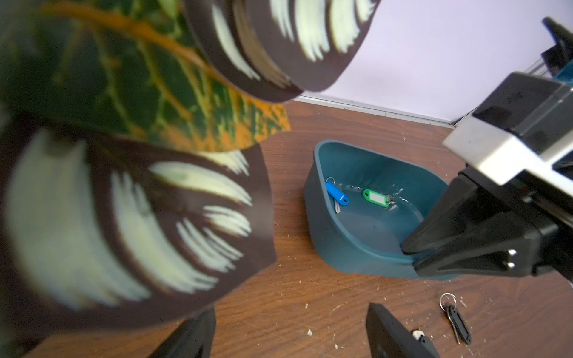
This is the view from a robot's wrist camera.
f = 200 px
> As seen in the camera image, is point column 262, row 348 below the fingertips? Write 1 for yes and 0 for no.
1.
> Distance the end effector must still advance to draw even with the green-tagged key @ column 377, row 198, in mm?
236 millimeters.
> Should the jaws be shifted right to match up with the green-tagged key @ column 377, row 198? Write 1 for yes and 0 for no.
1
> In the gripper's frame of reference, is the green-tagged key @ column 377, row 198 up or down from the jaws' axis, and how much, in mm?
73 millimeters down.
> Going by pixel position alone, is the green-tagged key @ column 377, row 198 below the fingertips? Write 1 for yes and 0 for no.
0.
